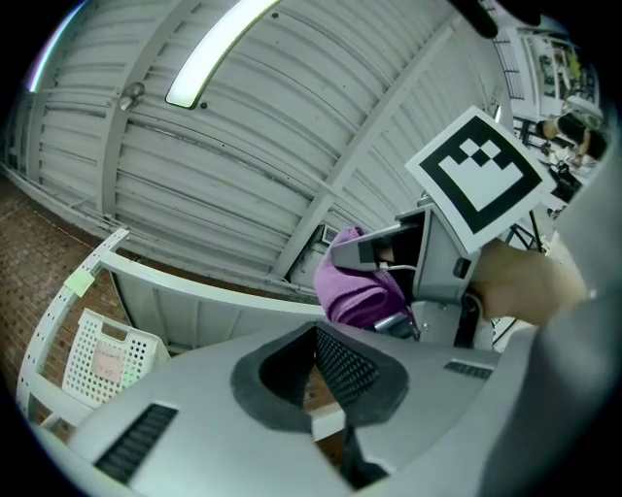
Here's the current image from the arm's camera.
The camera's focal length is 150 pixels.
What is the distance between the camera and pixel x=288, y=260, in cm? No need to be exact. Maybe 144 centimetres.
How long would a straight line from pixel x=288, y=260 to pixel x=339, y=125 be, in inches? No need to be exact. They're about 53 inches apart.
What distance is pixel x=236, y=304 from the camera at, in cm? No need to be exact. Around 43 centimetres.
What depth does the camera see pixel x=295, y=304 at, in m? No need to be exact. It's about 0.59 metres away.
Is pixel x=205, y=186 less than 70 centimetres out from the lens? No
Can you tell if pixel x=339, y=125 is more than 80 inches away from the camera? No
